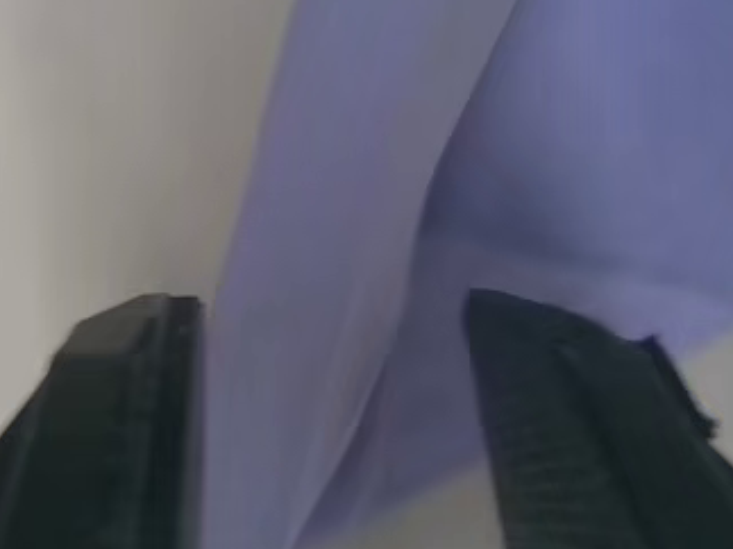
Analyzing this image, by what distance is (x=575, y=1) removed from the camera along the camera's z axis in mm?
118

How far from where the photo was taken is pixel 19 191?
0.493ft

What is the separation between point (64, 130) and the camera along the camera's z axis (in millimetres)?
148

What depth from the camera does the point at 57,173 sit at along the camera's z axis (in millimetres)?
148

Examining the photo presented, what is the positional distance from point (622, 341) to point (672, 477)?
18 mm

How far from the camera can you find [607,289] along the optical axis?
0.378 feet

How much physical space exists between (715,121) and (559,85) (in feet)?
0.07

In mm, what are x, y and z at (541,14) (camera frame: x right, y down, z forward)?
(23, -34, 119)

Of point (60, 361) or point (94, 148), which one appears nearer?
point (60, 361)

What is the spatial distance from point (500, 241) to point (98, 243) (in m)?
0.07

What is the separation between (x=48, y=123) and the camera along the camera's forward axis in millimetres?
149

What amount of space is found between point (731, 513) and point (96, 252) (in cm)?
10.7

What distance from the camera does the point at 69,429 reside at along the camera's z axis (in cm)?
6.5

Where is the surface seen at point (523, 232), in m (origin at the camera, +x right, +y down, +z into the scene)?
(0.020, -0.005, 0.118)

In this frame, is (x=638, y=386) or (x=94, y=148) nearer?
(x=638, y=386)

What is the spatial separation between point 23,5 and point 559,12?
92 mm

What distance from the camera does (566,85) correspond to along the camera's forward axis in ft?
0.39

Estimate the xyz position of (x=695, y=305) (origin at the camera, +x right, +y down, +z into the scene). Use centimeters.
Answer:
(4.1, 0.4, 11.8)

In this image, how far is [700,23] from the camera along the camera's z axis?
4.55 inches

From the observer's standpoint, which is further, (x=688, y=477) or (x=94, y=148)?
(x=94, y=148)

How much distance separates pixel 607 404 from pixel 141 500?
36 millimetres
